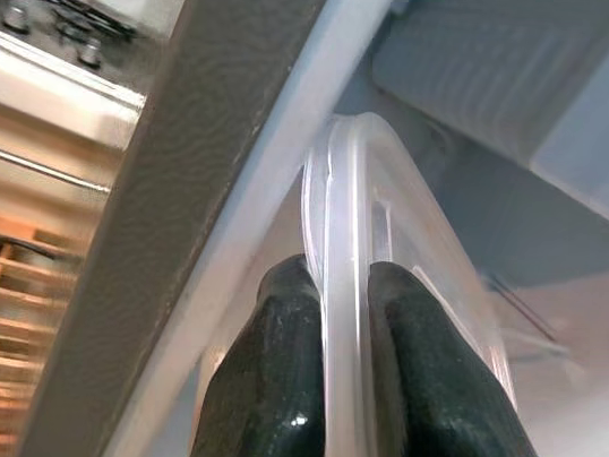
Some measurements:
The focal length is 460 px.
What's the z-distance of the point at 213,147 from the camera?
approx. 10.5 cm
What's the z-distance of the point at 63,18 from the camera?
approx. 53.6 cm
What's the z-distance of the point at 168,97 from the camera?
approx. 10.2 cm
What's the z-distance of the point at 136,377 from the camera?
approx. 13.2 cm
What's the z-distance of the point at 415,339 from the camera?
approx. 6.5 cm
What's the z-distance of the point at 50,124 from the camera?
approx. 46.1 cm
